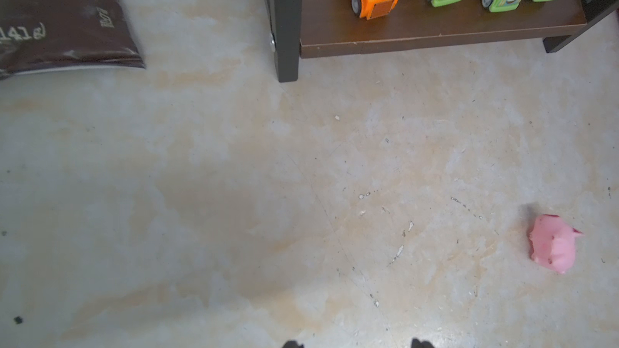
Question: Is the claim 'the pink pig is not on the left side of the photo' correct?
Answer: yes

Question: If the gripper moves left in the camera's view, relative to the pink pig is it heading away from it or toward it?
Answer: away from it

